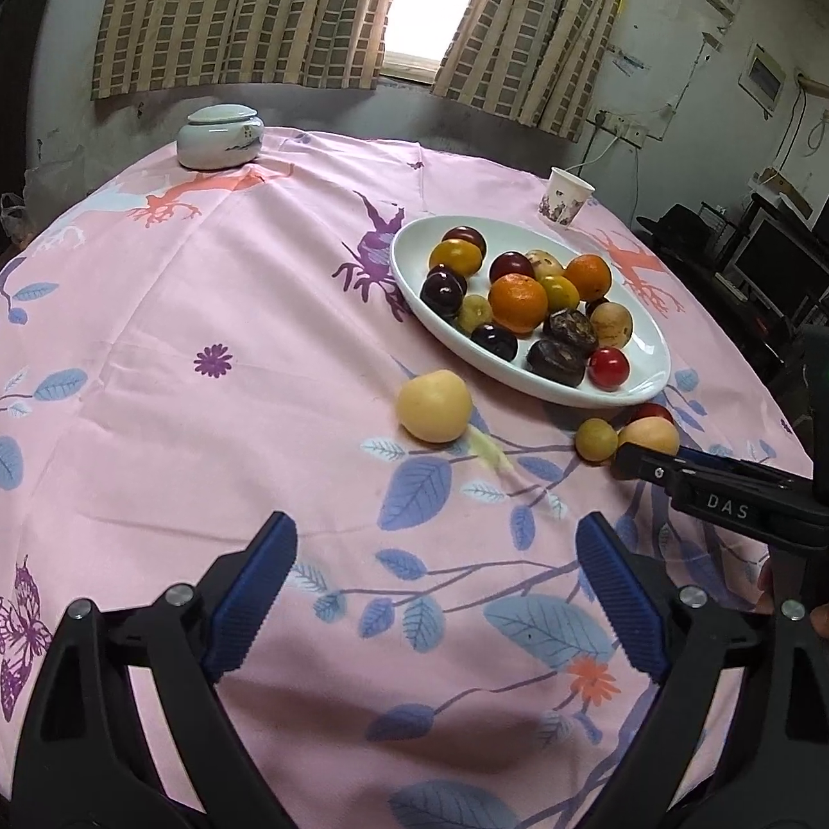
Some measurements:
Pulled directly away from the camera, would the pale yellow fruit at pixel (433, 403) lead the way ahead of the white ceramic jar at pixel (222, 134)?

no

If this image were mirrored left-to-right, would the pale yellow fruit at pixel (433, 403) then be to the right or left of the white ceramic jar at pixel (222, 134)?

left

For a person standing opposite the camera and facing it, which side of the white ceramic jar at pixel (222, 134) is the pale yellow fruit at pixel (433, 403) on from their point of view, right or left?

left

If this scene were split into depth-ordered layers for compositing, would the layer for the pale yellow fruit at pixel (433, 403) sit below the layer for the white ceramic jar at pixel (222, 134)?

no

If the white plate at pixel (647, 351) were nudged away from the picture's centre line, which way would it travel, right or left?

right

